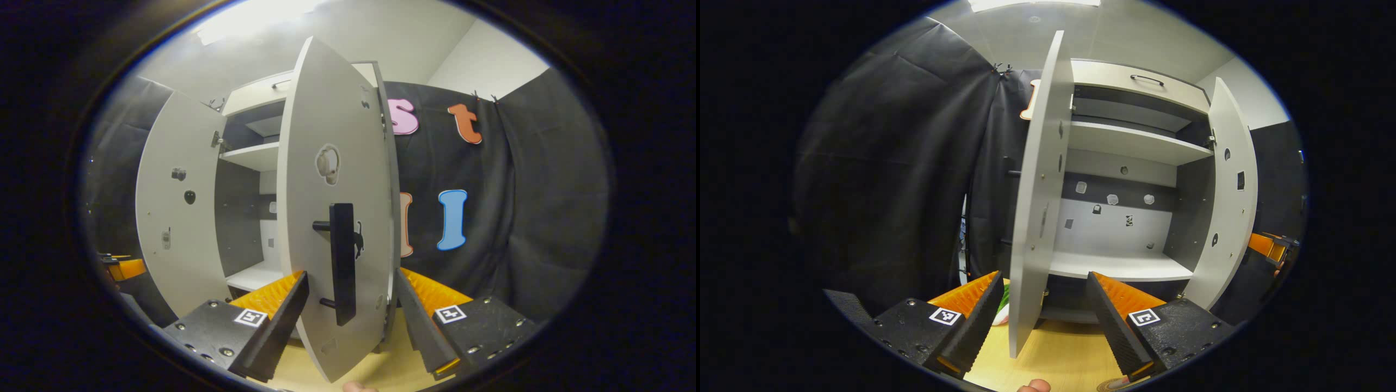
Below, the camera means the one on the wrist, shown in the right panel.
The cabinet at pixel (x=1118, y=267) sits 48.6 cm from the camera.
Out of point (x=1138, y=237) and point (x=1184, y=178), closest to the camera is point (x=1184, y=178).
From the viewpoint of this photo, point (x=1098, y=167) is 68.6 cm away.
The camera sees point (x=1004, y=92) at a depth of 80.7 cm.
